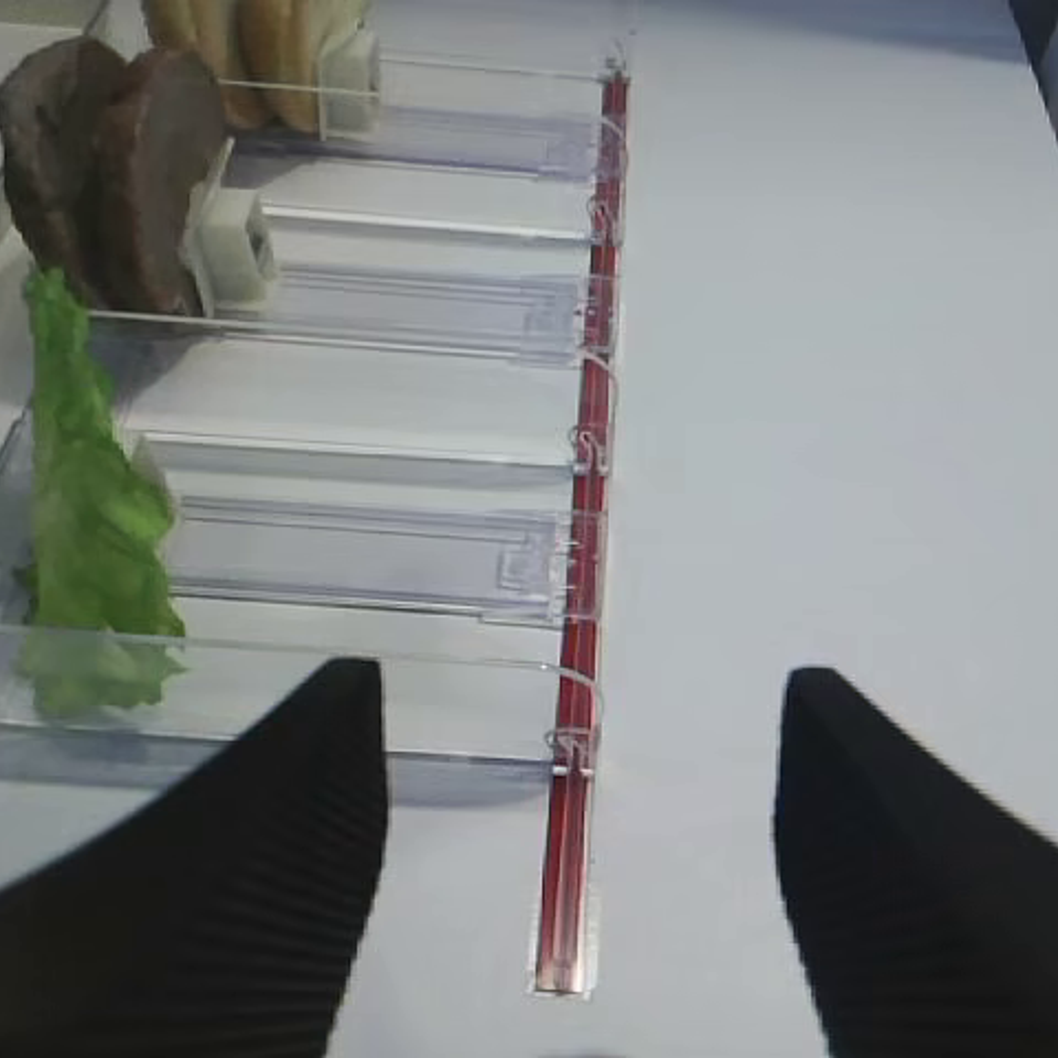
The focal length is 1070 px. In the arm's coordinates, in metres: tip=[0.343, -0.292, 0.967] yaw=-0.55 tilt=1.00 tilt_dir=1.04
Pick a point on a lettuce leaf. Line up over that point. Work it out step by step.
Lettuce leaf: at (102, 512)
Where the gripper would land: (601, 1010)
Offset right in the image: about -0.114 m
Offset up in the image: about 0.091 m
Image right, in the arm's axes = (cos(yaw), sin(yaw)) = (cos(-0.55), sin(-0.55)) = (0.853, -0.523)
Image up, in the arm's axes = (-sin(yaw), cos(yaw)) = (0.523, 0.853)
Move = offset right * image right + offset up * image up = -0.114 * (0.853, -0.523) + 0.091 * (0.523, 0.853) = (-0.050, 0.137) m
New position = tip + move = (0.343, -0.292) + (-0.050, 0.137) = (0.293, -0.155) m
Length of the move = sqrt((-0.050)^2 + 0.137^2) = 0.146 m
Already lined up (within 0.02 m)? 0.146 >= 0.02, so no
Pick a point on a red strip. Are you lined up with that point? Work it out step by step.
Red strip: at (569, 821)
Where the gripper would land: (601, 1010)
Offset right in the image: about -0.009 m
Offset up in the image: about 0.046 m
Image right, in the arm's axes = (cos(yaw), sin(yaw)) = (cos(-0.55), sin(-0.55)) = (0.853, -0.523)
Image up, in the arm's axes = (-sin(yaw), cos(yaw)) = (0.523, 0.853)
Move = offset right * image right + offset up * image up = -0.009 * (0.853, -0.523) + 0.046 * (0.523, 0.853) = (0.016, 0.044) m
New position = tip + move = (0.343, -0.292) + (0.016, 0.044) = (0.359, -0.248) m
Length of the move = sqrt(0.016^2 + 0.044^2) = 0.047 m
Lined up (within 0.02 m)? 0.047 >= 0.02, so no
